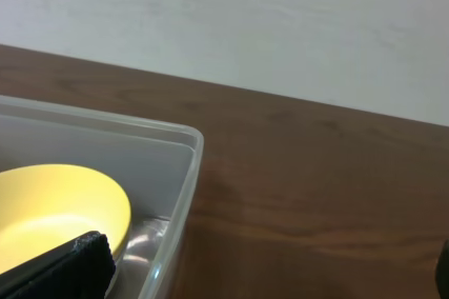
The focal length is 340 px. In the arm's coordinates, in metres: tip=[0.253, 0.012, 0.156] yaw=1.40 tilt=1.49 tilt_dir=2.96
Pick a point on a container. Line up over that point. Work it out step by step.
Container: at (25, 132)
Spot straight below the gripper: below the picture
Gap right in the picture ≈ -0.191 m
Gap up in the picture ≈ 0.174 m
Picture right, in the arm's axes = (cos(yaw), sin(yaw)) = (cos(1.40), sin(1.40)) = (0.170, 0.985)
Picture up, in the arm's axes = (-sin(yaw), cos(yaw)) = (-0.985, 0.170)
Move = gap right × picture right + gap up × picture up = -0.191 × (0.170, 0.985) + 0.174 × (-0.985, 0.170) = (-0.204, -0.159) m
Target = tip + move = (0.253, 0.012) + (-0.204, -0.159) = (0.049, -0.147) m
Length of the move = √((-0.204)² + (-0.159)²) = 0.259 m
Lined up before the move (within 0.02 m)? 0.259 ≥ 0.02, so no
